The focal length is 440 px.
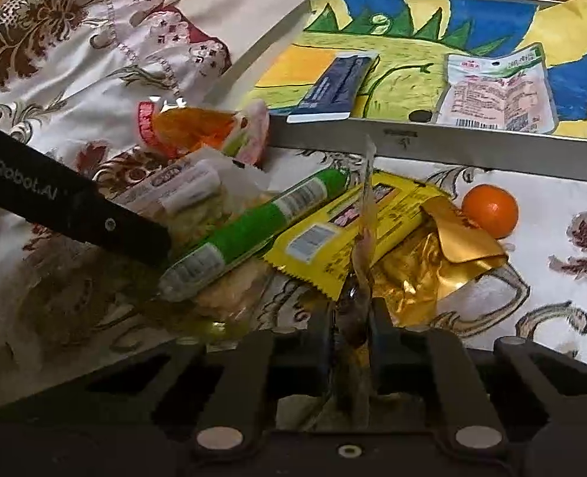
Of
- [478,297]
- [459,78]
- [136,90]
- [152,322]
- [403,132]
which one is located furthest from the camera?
[136,90]

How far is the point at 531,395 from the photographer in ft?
0.21

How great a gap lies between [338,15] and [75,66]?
310 millimetres

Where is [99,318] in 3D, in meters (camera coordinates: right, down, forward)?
(-0.096, 0.040, 0.201)

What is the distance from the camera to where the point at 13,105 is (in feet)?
1.27

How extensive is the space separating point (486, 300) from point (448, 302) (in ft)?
0.07

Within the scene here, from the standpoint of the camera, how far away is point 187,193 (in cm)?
21.1

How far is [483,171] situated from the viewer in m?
0.26

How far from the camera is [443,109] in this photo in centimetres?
29.7

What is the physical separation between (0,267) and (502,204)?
1.021 feet

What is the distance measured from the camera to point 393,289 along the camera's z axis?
0.662ft

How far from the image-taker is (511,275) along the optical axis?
0.19m

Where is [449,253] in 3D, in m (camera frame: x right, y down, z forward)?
(0.073, 0.008, 0.198)

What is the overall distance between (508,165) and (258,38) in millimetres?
320

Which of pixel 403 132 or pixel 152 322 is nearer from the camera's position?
pixel 152 322

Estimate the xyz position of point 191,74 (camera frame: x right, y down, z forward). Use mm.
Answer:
(-105, -160, 411)

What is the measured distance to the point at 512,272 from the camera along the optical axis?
0.628ft

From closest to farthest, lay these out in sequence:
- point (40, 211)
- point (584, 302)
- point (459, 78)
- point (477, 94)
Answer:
1. point (40, 211)
2. point (584, 302)
3. point (477, 94)
4. point (459, 78)

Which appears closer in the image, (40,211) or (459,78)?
(40,211)

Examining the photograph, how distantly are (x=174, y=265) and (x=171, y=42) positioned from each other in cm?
33.4

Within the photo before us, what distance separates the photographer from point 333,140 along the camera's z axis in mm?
305

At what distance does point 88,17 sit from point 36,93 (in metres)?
0.12
